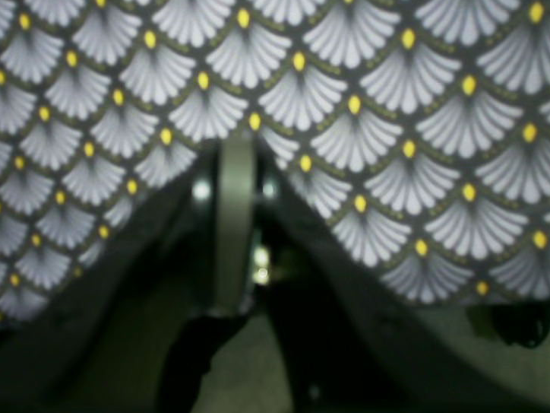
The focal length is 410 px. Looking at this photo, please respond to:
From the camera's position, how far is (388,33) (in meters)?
0.154

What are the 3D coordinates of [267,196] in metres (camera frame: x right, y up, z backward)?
(-0.002, 0.002, -0.097)

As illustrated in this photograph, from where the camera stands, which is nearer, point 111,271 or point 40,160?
point 111,271

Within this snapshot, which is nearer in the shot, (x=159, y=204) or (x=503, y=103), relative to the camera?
(x=159, y=204)

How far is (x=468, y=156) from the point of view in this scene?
16.3 cm

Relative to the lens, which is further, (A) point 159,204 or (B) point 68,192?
(B) point 68,192

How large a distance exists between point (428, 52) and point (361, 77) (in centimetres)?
2.4

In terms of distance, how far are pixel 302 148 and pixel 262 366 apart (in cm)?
95.7

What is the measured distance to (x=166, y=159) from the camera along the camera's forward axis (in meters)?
0.176

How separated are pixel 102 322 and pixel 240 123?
0.396ft

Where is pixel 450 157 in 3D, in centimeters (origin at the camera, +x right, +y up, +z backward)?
(6.5, 1.9, -16.3)

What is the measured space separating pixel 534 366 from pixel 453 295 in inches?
35.81

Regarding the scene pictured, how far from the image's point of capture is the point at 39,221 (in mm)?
194

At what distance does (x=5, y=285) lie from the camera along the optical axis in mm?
208

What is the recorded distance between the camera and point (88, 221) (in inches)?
7.47

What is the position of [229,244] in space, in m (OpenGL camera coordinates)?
(-0.012, -0.009, -0.102)

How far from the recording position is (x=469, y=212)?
0.550ft

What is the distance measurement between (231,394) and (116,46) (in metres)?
1.050

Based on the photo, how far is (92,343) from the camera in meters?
0.057

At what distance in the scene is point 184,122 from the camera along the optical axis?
0.171m
